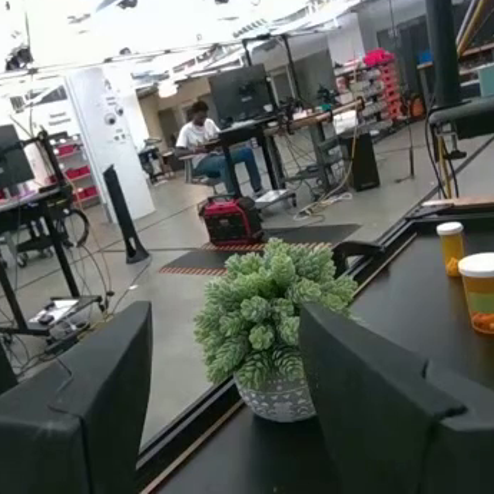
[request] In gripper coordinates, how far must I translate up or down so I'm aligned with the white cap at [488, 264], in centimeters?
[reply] down: 11.5 centimeters
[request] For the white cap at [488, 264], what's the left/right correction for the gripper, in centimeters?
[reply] right: 27.7 centimeters
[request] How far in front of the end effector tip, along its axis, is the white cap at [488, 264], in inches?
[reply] 12.1 inches
